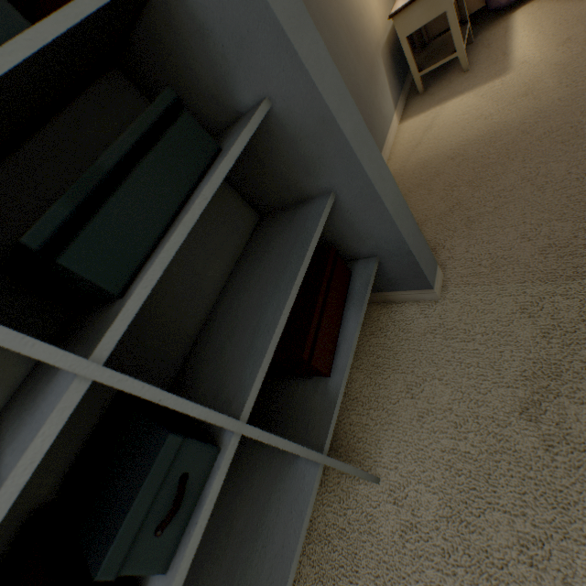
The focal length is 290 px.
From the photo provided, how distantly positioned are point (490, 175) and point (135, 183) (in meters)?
1.49

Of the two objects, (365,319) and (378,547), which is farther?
(365,319)

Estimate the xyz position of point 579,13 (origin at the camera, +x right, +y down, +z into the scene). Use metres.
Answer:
(1.55, -1.52, 1.59)

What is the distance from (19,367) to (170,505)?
1.38 ft

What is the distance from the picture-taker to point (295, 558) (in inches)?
26.7

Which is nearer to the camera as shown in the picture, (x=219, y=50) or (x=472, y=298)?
(x=219, y=50)

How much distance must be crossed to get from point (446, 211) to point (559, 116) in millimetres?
605

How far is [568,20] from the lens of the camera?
63.4 inches

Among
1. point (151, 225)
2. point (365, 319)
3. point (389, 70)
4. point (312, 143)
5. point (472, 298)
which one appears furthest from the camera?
point (389, 70)

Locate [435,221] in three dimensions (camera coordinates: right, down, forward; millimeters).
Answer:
(679, -343, 1397)

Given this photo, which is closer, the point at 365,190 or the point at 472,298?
the point at 365,190

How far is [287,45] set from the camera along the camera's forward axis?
0.59 metres

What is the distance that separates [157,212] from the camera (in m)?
0.54

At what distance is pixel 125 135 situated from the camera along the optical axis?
51cm

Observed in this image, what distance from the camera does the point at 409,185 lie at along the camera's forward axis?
5.44ft

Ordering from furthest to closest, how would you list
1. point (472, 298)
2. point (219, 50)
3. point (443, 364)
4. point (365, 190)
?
point (472, 298) → point (443, 364) → point (365, 190) → point (219, 50)

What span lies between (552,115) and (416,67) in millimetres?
1081

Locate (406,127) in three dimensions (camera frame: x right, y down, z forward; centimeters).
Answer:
(78, -114, 202)

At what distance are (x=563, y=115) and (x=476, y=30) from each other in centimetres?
148

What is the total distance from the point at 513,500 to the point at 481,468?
0.09 m

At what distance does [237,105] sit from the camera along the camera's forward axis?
0.74 m

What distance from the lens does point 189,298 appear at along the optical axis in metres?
0.88

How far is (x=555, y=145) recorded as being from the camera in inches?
48.3
